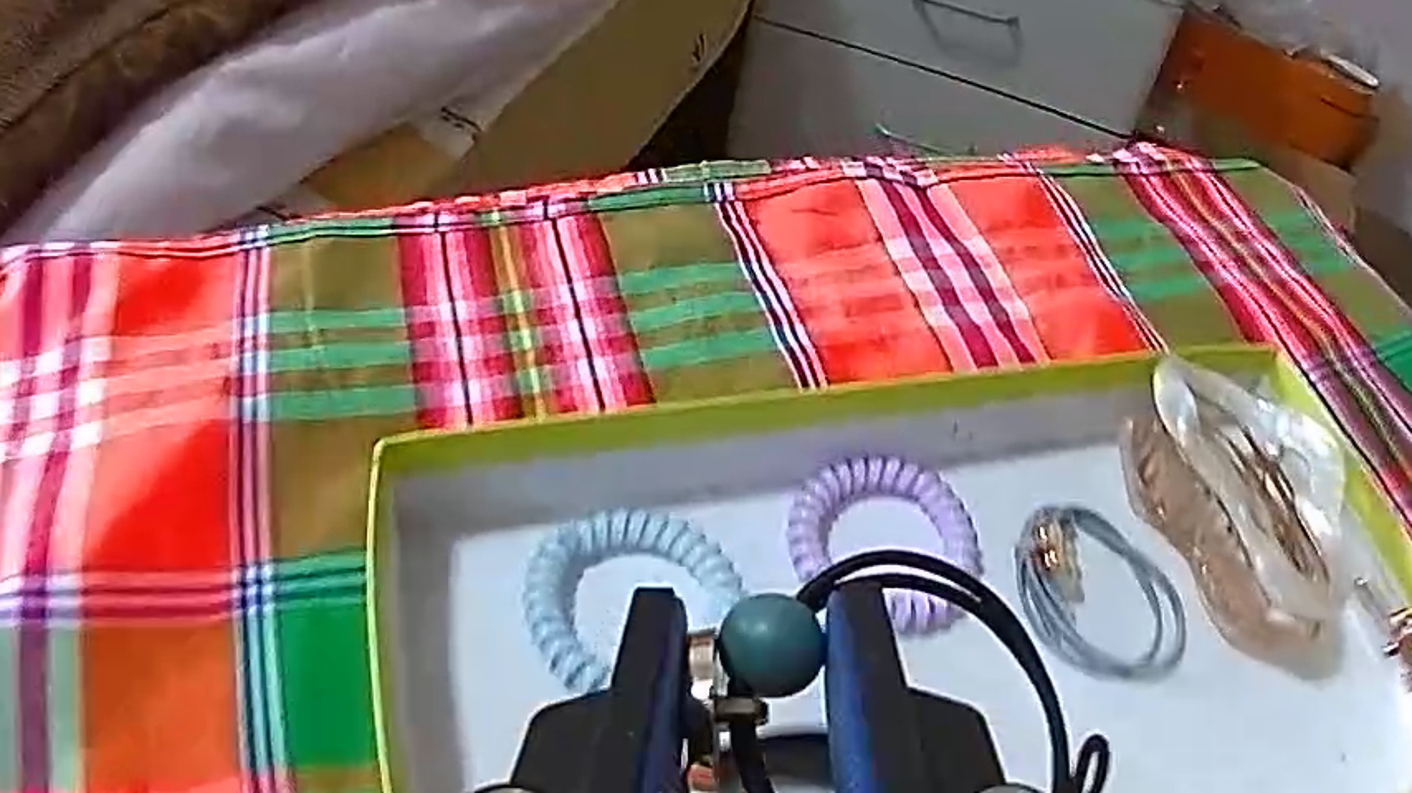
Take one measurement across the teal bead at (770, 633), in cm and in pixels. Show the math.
Actual size ≈ 1.3 cm
Edge pixels: (770, 593), (770, 698)
Size in pixels = 698 − 593 = 105 px
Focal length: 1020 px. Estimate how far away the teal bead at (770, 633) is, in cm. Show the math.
Distance from the camera = focal length × actual size / size in pixels = 1020 × 1.3 / 105 = 12.6 cm
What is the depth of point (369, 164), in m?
0.518
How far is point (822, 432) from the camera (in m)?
0.265
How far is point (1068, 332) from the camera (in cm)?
33.6
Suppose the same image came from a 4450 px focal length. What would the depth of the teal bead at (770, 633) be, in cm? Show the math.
Distance from the camera = focal length × actual size / size in pixels = 4450 × 1.3 / 105 = 55.1 cm
